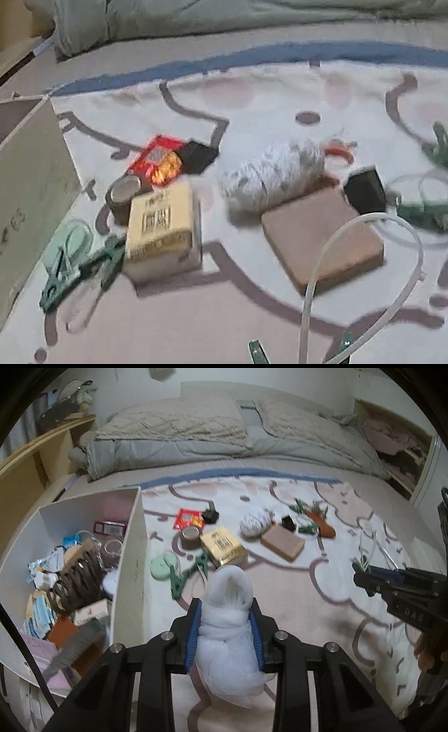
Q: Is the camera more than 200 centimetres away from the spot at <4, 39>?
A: no
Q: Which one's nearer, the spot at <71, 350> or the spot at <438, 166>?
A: the spot at <71, 350>
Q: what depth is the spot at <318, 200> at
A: approximately 29.8 centimetres
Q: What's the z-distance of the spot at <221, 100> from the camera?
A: approximately 45.8 centimetres
